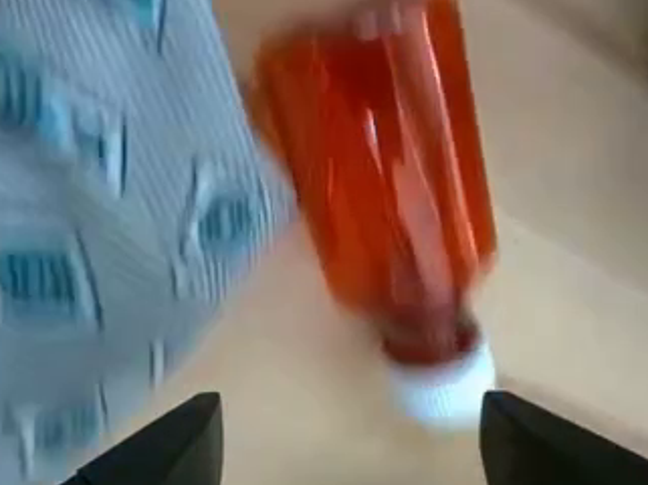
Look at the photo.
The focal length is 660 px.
1. The white cap @ (443, 389) would vanish from the frame earliest under a pan in which direction, right or left?
left
2. Going from the bottom of the image toward the top, which do you get to later: the red bottle @ (362, 75) or the white cap @ (443, 389)?
the red bottle
3. Going from the top of the image toward the bottom, which do you get to later: the red bottle @ (362, 75) or the white cap @ (443, 389)?
the white cap
